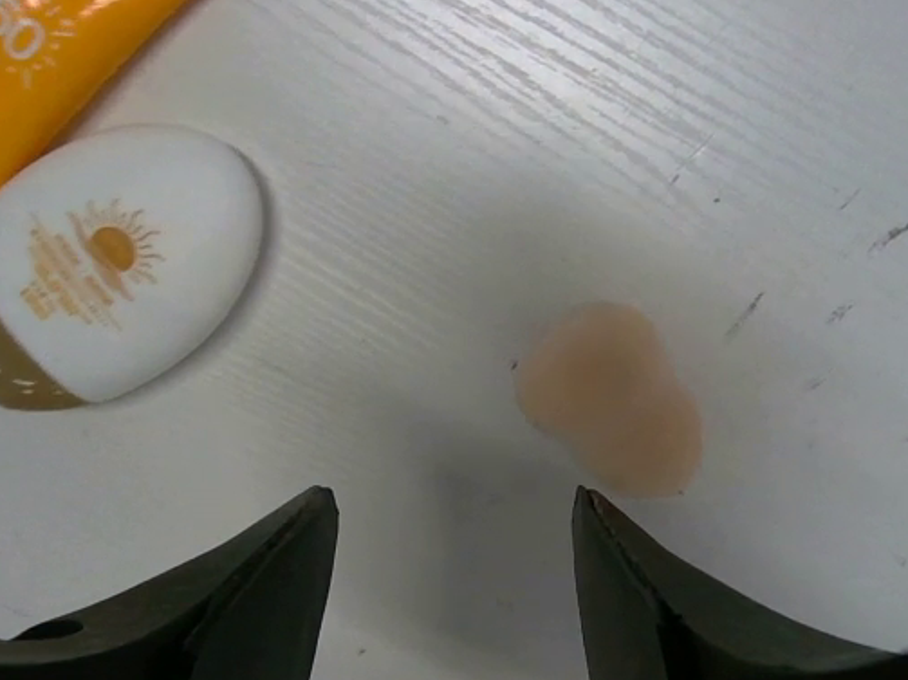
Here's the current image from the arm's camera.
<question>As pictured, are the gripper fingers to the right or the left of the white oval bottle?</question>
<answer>right</answer>
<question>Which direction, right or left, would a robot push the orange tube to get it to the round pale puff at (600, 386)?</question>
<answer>right</answer>
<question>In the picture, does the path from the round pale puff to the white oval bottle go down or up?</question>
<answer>up</answer>
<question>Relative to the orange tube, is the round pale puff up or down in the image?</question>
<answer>down</answer>
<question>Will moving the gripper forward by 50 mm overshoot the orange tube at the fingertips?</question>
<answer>No.</answer>
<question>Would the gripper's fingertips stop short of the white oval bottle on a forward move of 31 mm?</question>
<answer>Yes.</answer>
